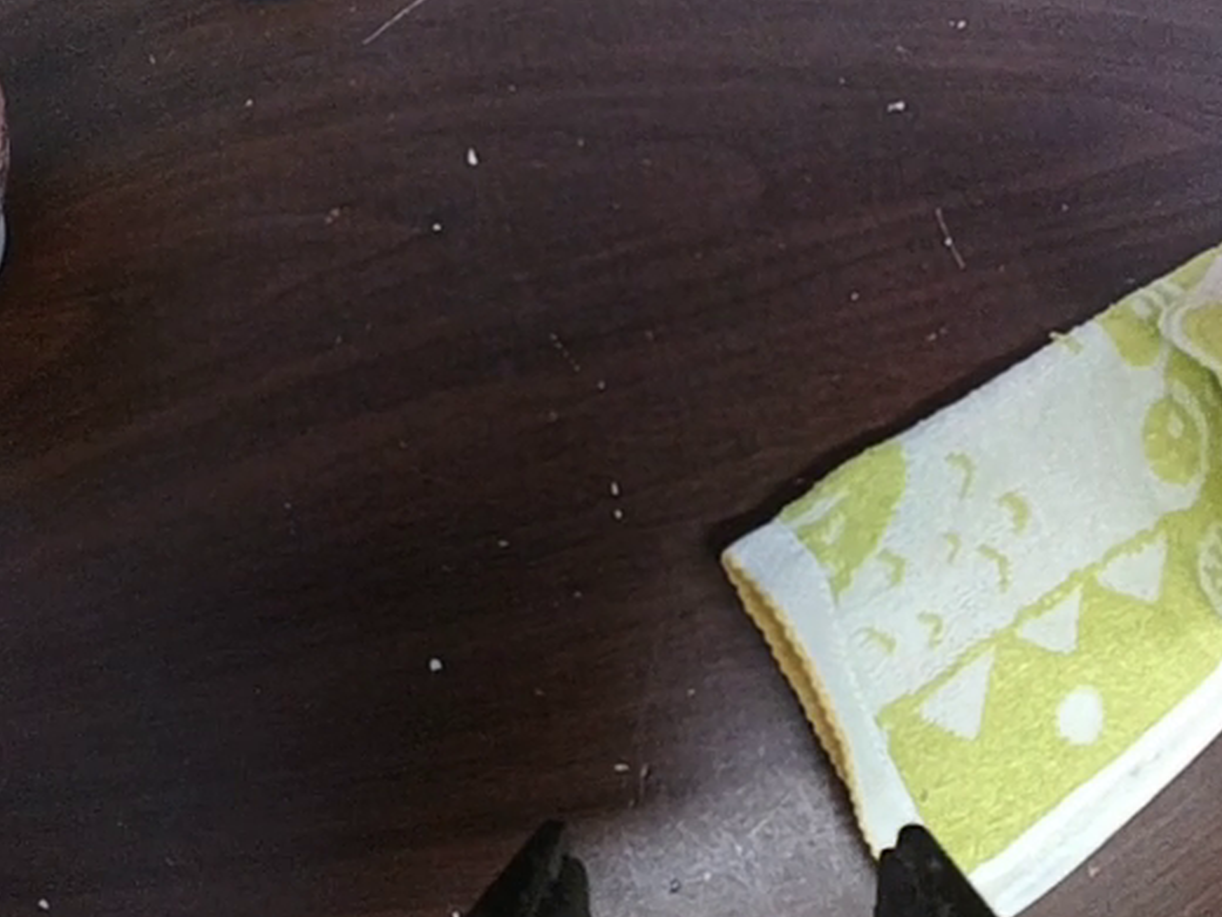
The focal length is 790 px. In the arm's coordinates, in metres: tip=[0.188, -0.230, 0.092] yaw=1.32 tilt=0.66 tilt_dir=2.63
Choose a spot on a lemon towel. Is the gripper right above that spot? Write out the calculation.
Lemon towel: at (1023, 606)
Spot straight below the gripper: (659, 758)
Error right in the picture ≈ 0.091 m
Error up in the picture ≈ 0.035 m
Picture right, in the arm's axes = (cos(yaw), sin(yaw)) = (cos(1.32), sin(1.32)) = (0.248, 0.969)
Picture up, in the arm's axes = (-sin(yaw), cos(yaw)) = (-0.969, 0.248)
Move = error right · picture right + error up · picture up = 0.091 · (0.248, 0.969) + 0.035 · (-0.969, 0.248) = (-0.011, 0.097) m
Goal = tip + move = (0.188, -0.230) + (-0.011, 0.097) = (0.177, -0.133) m
Distance to move = √((-0.011)² + 0.097²) = 0.098 m
Lined up (within 0.02 m)? 0.098 ≥ 0.02, so no
